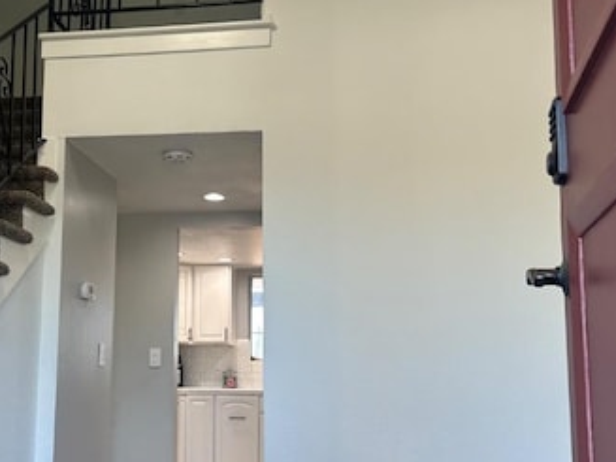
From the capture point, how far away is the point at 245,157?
4.21 m

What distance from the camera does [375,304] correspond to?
3594mm

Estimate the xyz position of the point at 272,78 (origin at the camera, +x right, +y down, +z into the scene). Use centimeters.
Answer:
(-18, -73, 381)

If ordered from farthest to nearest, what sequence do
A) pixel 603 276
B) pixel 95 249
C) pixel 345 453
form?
pixel 95 249 → pixel 345 453 → pixel 603 276

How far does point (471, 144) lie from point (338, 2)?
3.04 feet

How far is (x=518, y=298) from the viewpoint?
357cm

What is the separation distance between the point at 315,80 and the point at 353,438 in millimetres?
1658

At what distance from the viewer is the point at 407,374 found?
3.53 m

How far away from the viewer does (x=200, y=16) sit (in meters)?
6.61

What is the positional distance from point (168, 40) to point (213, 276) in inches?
186

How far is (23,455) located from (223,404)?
4.12 meters

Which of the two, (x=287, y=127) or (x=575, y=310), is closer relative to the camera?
(x=575, y=310)

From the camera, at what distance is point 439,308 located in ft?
11.8

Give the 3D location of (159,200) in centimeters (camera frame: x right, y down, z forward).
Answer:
(-100, -20, 523)

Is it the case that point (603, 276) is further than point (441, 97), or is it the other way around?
point (441, 97)

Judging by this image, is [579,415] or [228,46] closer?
[579,415]

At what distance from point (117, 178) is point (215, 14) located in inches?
98.0

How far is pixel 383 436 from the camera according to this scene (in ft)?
11.5

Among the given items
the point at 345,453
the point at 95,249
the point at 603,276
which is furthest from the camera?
the point at 95,249

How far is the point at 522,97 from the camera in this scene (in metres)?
3.72

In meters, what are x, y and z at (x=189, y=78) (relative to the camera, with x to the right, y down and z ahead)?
(-0.58, -0.74, 3.84)

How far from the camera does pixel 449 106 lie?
3.74m

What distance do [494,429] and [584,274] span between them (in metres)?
2.57
